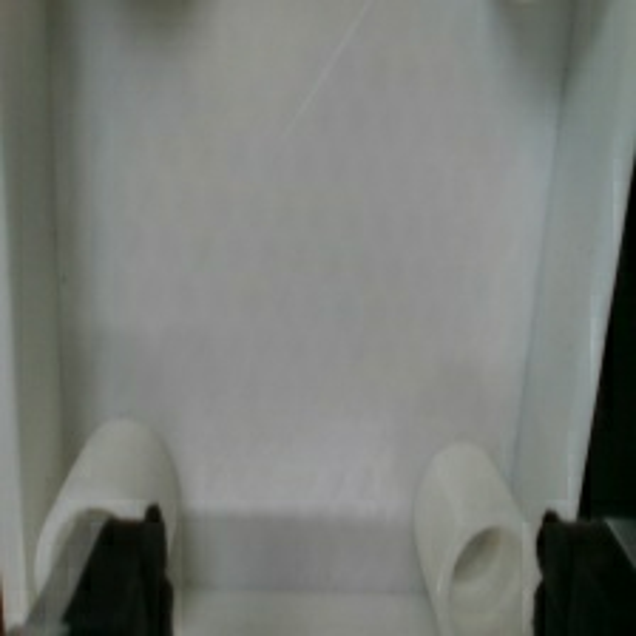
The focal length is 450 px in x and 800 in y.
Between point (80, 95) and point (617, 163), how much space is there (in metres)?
0.148

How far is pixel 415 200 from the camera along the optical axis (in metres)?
0.141

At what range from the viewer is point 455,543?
133 mm

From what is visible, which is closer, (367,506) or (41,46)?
(41,46)

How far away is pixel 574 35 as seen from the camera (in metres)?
0.136

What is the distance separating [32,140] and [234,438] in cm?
7.4

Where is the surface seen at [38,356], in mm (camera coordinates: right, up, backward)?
(-78, -7, -123)

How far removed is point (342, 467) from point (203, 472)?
1.84 inches

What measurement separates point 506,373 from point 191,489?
109 millimetres

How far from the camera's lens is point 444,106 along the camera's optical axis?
13.7 centimetres

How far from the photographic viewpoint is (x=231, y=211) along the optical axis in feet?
0.445

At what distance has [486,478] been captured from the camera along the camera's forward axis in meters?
0.142

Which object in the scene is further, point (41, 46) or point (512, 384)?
point (512, 384)

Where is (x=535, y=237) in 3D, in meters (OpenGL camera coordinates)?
(0.069, 0.014, -0.146)

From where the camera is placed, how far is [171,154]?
0.131 m

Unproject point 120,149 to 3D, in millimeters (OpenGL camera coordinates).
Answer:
(-58, 27, -129)

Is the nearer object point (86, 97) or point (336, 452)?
point (86, 97)

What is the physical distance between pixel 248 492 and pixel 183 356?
3.4cm

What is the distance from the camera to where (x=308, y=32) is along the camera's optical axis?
12.9 centimetres

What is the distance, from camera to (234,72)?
0.424ft

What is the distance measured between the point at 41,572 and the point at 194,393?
4.9 centimetres
